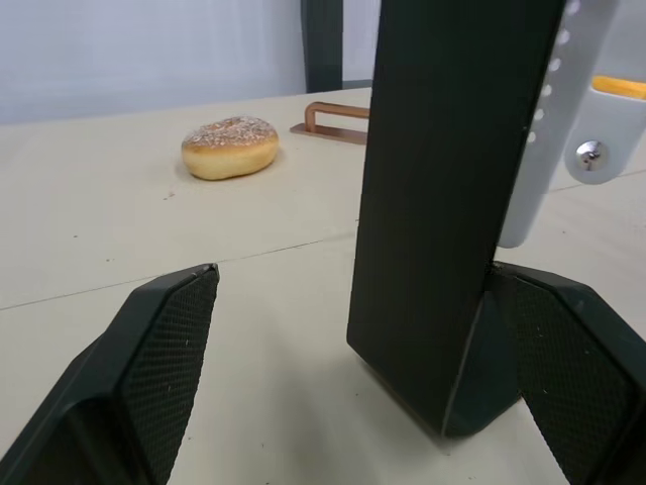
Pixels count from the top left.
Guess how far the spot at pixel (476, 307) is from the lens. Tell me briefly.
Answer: Measured from the camera, the spot at pixel (476, 307) is 9.8 cm away.
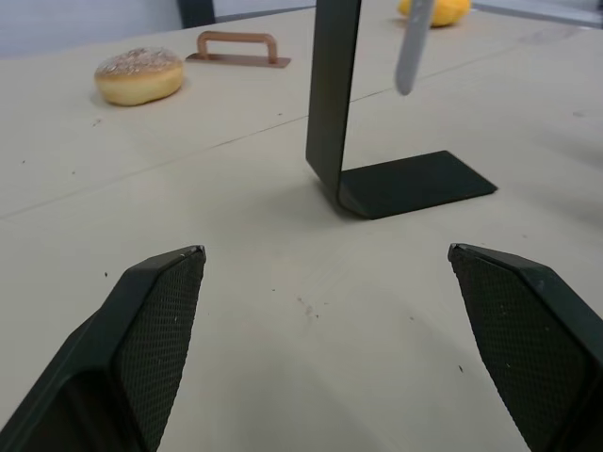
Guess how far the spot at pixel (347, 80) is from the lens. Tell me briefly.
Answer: Measured from the camera, the spot at pixel (347, 80) is 16.4 cm away.
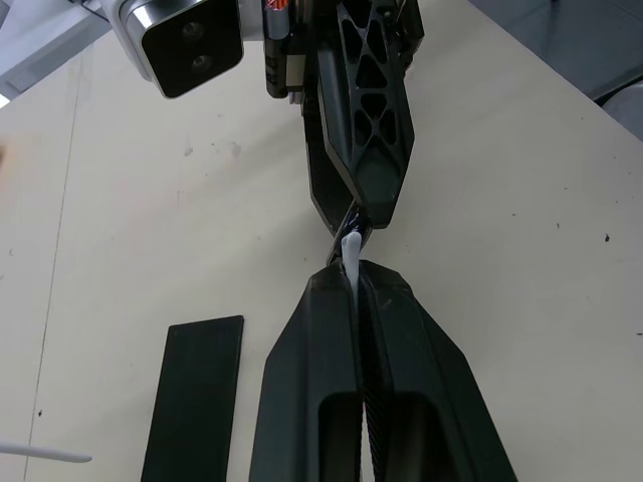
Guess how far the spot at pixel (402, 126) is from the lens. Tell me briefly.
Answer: Measured from the camera, the spot at pixel (402, 126) is 12.1 cm away.
